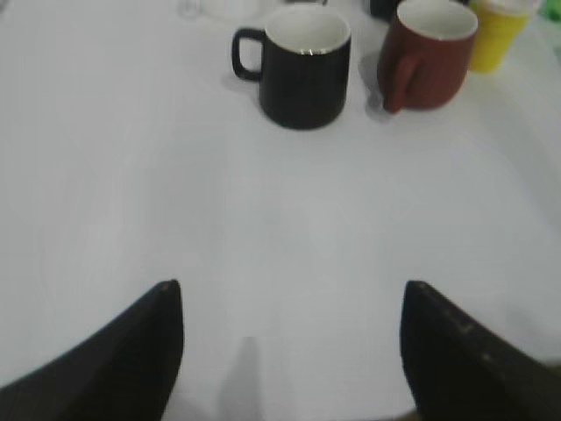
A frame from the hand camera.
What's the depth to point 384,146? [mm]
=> Roughly 418 mm
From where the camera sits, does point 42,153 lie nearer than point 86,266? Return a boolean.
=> False
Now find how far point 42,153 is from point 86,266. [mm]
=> Roughly 137 mm
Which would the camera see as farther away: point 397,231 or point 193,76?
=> Point 193,76
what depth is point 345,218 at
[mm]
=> Roughly 360 mm
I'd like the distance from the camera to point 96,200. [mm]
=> Roughly 365 mm
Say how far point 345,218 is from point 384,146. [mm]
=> Roughly 100 mm
